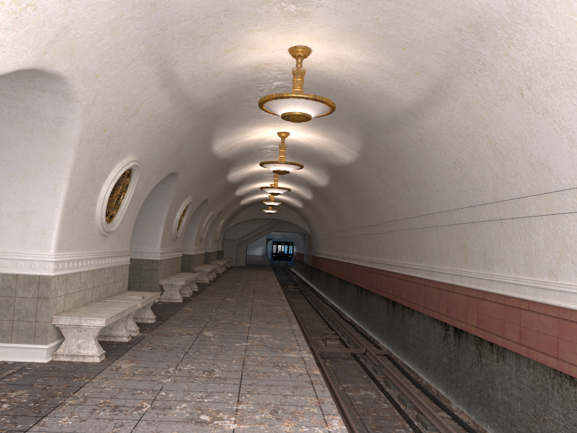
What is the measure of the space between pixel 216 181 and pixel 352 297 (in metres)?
6.46

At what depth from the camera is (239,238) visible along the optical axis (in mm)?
31178

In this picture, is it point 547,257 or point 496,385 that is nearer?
point 547,257

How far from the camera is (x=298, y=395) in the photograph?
16.1 ft

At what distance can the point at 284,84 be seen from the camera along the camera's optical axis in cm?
790

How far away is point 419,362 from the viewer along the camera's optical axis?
33.2 ft

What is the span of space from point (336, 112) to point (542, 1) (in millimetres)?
5219

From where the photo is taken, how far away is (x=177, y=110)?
24.3ft

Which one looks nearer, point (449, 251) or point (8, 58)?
point (8, 58)

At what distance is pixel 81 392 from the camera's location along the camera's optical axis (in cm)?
464

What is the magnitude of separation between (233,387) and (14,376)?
220cm

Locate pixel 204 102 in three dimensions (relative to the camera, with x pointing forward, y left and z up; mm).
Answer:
(7763, 1309, 1773)

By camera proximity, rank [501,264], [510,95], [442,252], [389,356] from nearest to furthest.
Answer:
1. [510,95]
2. [501,264]
3. [442,252]
4. [389,356]

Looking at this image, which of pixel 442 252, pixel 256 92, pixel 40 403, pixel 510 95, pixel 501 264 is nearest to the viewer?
pixel 40 403

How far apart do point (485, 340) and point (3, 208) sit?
21.6 ft

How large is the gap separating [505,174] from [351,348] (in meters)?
7.69

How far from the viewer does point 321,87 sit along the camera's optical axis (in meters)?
7.89

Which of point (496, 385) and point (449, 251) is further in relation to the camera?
point (449, 251)

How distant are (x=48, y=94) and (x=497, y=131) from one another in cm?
484

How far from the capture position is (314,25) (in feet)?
18.9

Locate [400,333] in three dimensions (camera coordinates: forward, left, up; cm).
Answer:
(1153, -259, -270)

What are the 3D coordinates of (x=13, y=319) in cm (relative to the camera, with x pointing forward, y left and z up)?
(565, 311, -117)

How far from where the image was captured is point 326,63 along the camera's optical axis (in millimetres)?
6888
